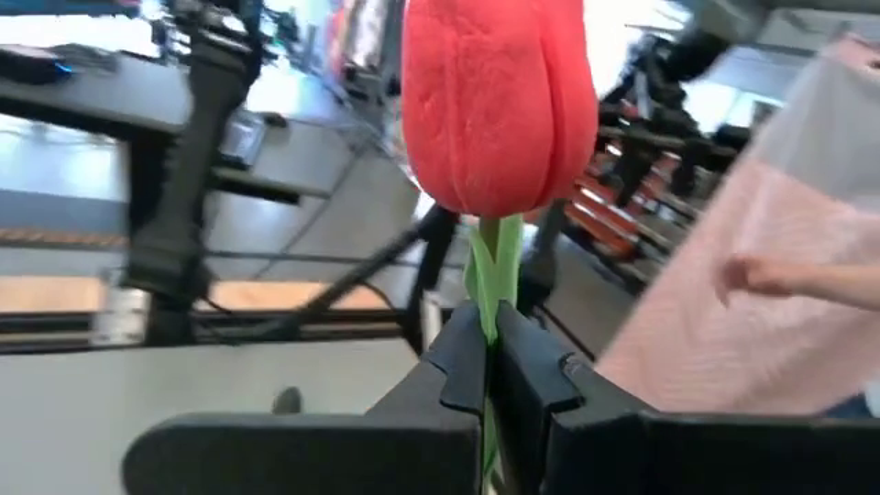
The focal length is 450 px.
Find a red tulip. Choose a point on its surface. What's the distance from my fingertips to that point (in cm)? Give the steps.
Where the fingertips would meet: at (485, 329), depth ≈ 11.0 cm
Red tulip: at (498, 102), depth ≈ 8.6 cm
Forward = object depth - fingertip depth = 8.6 - 11.0 = -2.4 cm
Right of the fingertips ≈ 0.0 cm
Down from the fingertips ≈ -4.8 cm
Total distance = sqrt(forward^2 + right^2 + down^2) = sqrt((-2.4)^2 + 0.0^2 + (-4.8)^2) = 5.4 cm
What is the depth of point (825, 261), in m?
1.53
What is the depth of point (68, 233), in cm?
204.8
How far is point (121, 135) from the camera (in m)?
0.92
